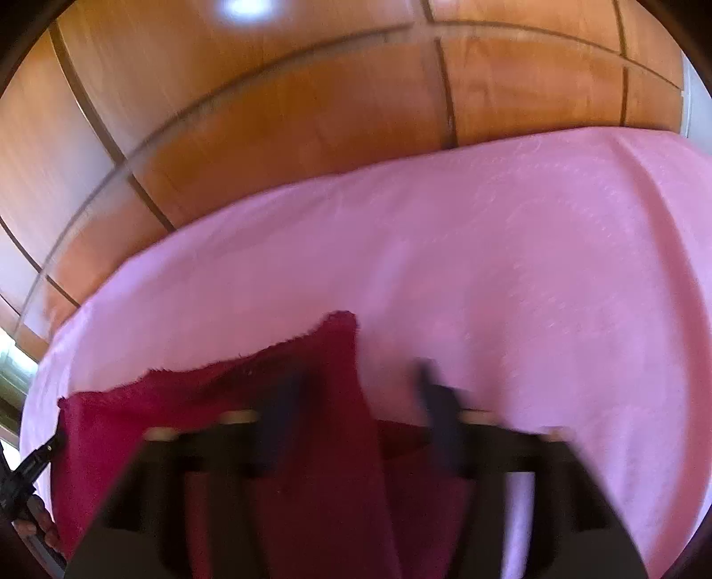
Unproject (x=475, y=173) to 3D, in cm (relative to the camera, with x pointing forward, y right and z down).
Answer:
(19.6, 10.0, -10.2)

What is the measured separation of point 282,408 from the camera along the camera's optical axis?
8.6 centimetres

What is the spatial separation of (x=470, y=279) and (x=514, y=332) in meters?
0.039

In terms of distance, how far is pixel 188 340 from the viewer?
18.4cm

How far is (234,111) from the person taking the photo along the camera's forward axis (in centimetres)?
21.8

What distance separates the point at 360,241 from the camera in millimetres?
182

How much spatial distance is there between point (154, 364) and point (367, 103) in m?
0.323

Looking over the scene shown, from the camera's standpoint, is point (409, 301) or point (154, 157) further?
point (154, 157)

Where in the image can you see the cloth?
(223,401)

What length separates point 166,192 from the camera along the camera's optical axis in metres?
0.270

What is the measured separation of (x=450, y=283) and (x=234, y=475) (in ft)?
0.434

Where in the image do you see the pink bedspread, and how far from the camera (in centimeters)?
(534, 267), 13.2 centimeters

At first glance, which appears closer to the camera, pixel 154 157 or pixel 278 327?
pixel 278 327

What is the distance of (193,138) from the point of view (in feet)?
0.753

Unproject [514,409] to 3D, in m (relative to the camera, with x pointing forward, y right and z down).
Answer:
(0.096, 0.068, 0.049)

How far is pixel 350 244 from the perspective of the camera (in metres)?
0.184

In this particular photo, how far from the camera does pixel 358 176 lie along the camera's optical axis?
245 mm
